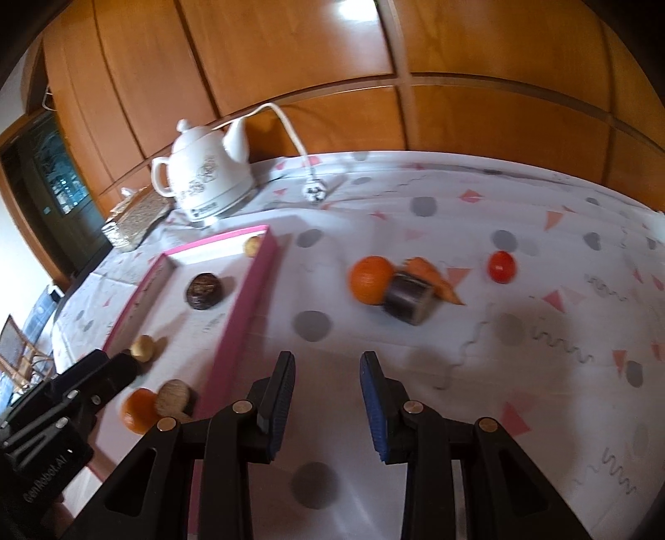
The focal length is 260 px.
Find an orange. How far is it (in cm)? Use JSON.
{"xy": [370, 276], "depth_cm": 18.6}
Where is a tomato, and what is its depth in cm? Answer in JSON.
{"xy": [502, 267], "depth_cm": 18.0}
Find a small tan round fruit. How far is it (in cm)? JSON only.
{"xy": [141, 349], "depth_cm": 19.6}
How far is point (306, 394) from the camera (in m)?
0.162
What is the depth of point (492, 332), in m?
0.162
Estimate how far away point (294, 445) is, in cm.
13.8
